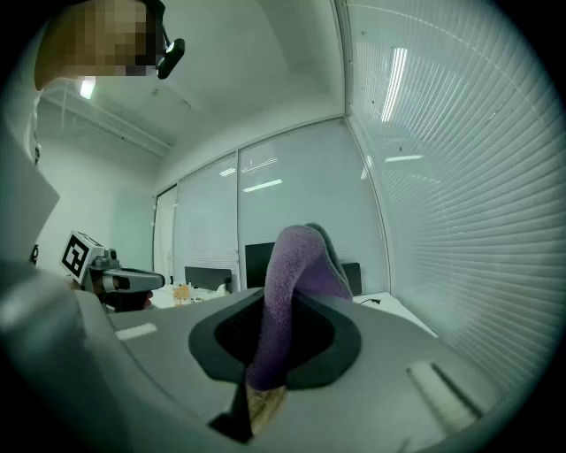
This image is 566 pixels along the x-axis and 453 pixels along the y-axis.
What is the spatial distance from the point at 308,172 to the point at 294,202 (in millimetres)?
305

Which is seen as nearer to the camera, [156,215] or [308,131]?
[308,131]

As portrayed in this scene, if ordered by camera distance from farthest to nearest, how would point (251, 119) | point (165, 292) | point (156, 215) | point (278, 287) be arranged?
point (156, 215)
point (251, 119)
point (165, 292)
point (278, 287)

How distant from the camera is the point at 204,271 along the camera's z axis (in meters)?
1.333

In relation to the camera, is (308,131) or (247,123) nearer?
(308,131)

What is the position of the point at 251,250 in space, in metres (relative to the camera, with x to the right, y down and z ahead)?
(-0.231, 0.220, 1.040)

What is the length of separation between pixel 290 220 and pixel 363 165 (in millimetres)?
791

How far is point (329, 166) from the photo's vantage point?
1.083m

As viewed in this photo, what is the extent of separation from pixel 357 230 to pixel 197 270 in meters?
1.691

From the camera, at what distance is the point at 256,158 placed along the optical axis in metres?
1.373

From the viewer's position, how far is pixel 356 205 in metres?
0.963

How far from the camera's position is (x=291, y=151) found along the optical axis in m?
1.235

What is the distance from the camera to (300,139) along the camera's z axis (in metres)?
1.226

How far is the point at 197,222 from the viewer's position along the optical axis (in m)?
1.546

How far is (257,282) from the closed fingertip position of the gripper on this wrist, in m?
0.964

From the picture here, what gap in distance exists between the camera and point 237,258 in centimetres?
124.7

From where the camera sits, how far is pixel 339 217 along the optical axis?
0.999m

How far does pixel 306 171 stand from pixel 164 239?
2.470 metres

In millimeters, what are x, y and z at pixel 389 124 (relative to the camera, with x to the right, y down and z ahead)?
(588, -534, 504)

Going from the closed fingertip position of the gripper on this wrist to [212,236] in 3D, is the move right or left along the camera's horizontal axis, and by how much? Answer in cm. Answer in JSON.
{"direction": "left", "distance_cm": 75.7}

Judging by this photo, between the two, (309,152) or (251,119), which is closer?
(309,152)

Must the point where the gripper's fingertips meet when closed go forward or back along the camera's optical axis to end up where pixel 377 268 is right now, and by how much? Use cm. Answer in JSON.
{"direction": "forward", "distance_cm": 73.5}

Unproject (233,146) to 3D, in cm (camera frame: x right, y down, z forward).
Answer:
(-59.9, -96.6, 150.3)

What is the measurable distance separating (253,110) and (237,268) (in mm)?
2032

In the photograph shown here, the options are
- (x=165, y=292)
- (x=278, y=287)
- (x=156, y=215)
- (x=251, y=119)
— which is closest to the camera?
(x=278, y=287)

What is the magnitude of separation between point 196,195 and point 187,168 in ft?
2.032

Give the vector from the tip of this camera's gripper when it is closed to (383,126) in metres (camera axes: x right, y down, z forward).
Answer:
(0.610, -0.618, 0.464)
